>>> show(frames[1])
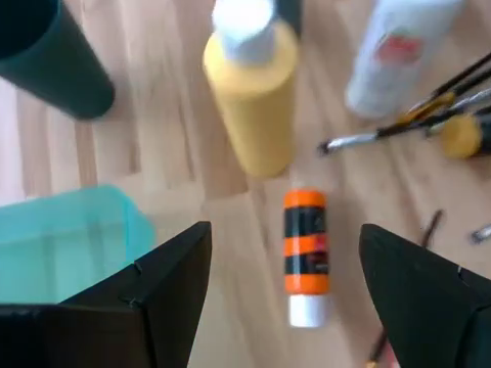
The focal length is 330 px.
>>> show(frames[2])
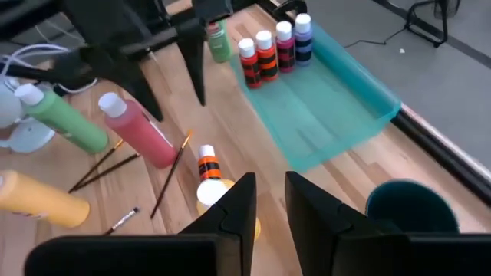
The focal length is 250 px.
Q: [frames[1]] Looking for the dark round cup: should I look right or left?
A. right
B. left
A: B
